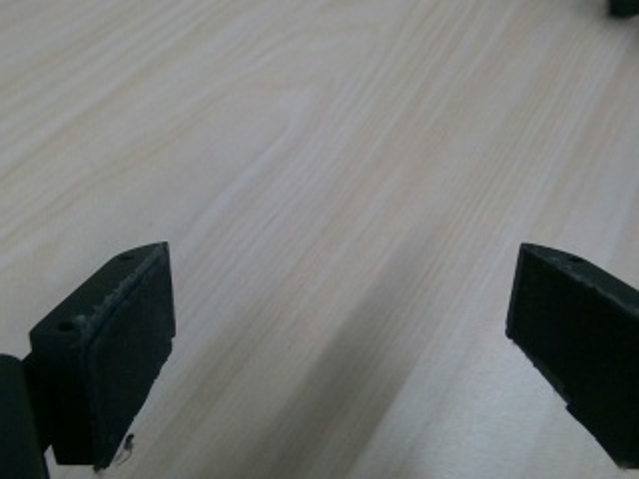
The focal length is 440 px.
**Question:** Check whether the distance from the camera to the surface at <552, 236> is below 4 inches. Yes or no?
**Answer:** no

**Question:** Distance of the surface at <282, 172> from the lens?
**Answer:** 6 inches

**Question:** How far into the scene is the surface at <318, 32>, counting from the camera?
**Answer:** 7 inches

